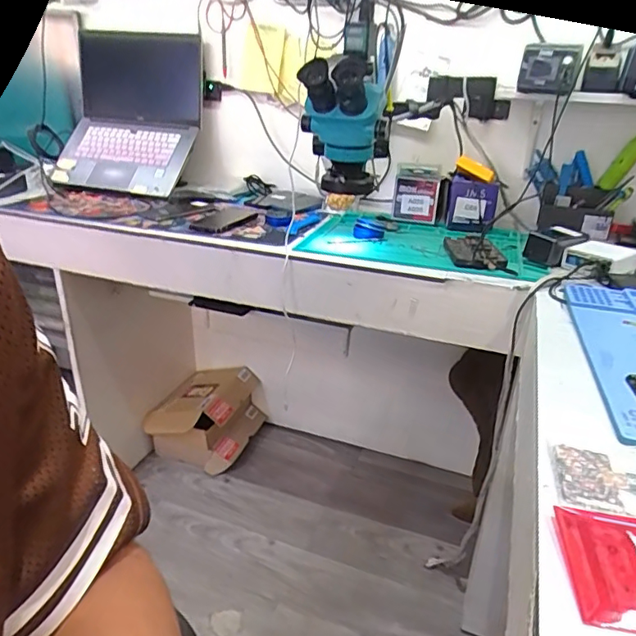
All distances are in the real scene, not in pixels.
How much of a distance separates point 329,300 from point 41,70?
0.900 meters

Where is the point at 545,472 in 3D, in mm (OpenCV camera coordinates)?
(183, 124, 419)

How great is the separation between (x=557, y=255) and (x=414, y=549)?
2.684 ft

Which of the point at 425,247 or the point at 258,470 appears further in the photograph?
the point at 258,470

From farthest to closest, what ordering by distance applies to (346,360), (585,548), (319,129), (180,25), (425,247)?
(346,360) → (180,25) → (425,247) → (319,129) → (585,548)

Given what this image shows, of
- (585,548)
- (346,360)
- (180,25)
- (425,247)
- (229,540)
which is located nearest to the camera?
(585,548)

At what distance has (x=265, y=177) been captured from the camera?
1.243 metres

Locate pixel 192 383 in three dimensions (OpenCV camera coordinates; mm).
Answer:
(-390, 202, 1620)

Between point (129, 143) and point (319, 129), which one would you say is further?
point (129, 143)

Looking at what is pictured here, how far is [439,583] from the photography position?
1.237 m

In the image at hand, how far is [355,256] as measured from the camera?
938 millimetres

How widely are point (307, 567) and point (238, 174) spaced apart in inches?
37.79

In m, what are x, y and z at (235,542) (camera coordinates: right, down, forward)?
(-0.207, 0.563, 1.312)

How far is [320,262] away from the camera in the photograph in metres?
0.905

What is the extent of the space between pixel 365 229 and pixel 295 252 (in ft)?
0.579

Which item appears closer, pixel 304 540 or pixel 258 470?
pixel 304 540

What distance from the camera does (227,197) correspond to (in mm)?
1171

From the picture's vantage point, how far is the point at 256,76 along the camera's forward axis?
1.112 metres

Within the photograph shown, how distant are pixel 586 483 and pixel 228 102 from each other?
1071 millimetres

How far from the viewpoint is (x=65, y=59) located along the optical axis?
3.992ft

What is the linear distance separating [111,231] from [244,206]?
28.5cm

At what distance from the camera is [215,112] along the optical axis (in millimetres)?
1211

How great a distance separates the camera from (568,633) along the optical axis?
1.007 ft
